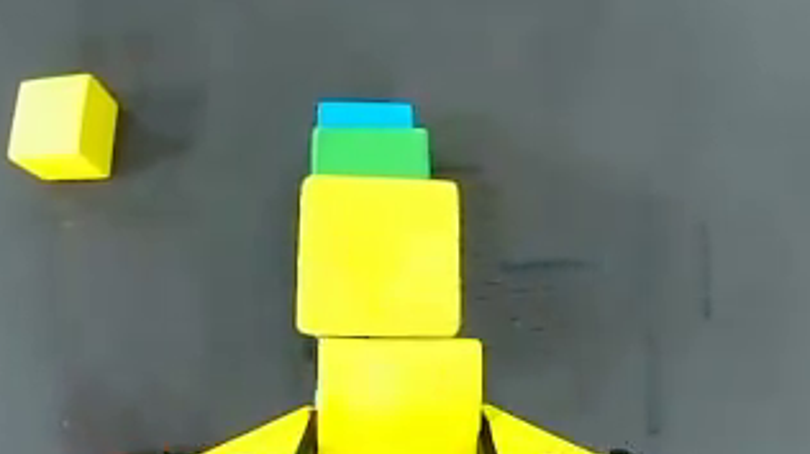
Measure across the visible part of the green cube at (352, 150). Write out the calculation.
Physical size ≈ 2.9 cm
Edge pixels: (310, 148), (428, 154)
Size in the image = √((428 − 310)² + (154 − 148)²) = 118 px
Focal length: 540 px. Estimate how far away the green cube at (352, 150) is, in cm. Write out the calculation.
Depth = focal length × physical size / size in the image = 540 × 2.9 / 118 = 13.3 cm
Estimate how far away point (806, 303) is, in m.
0.209
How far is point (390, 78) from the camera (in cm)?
20.2
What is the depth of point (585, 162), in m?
0.205
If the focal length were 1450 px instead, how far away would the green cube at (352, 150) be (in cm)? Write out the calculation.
Depth = focal length × physical size / size in the image = 1450 × 2.9 / 118 = 35.6 cm
